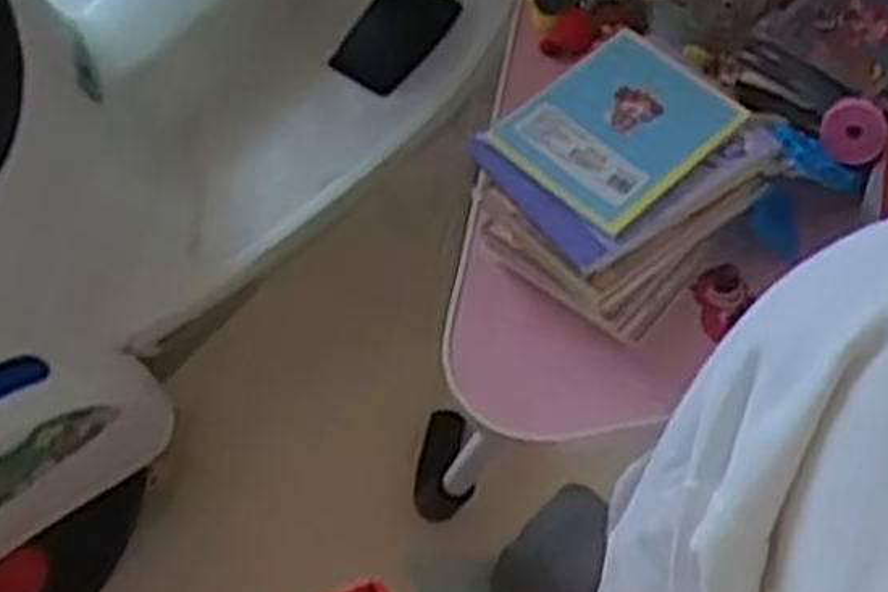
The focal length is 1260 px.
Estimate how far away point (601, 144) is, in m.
0.532
